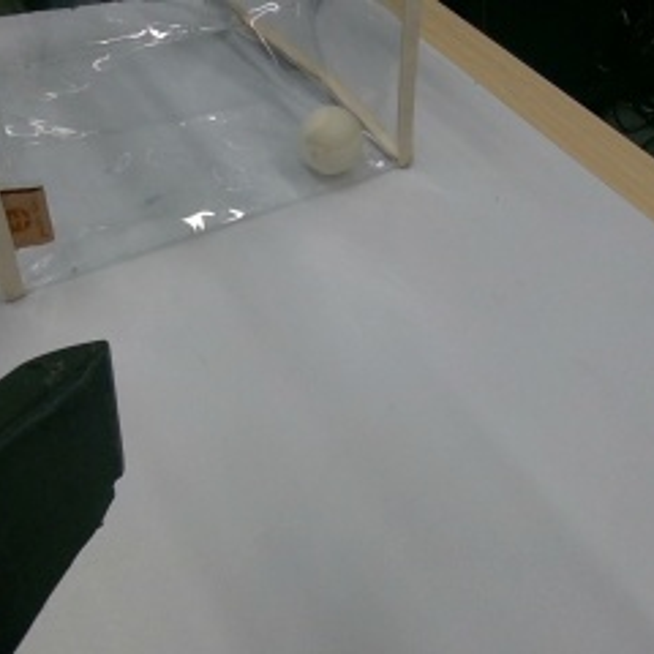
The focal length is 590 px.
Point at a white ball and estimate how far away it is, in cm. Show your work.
Pixel: (328, 132)
Edges: (331, 107), (331, 173)
Span in pixels = 173 - 107 = 66 px
Real span ≈ 3.7 cm
Distance from the camera = focal length * real span / span in pixels = 590 * 3.7 / 66 = 33.1 cm
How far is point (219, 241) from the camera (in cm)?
32.3
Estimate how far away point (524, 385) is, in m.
0.289
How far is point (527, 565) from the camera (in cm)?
23.5
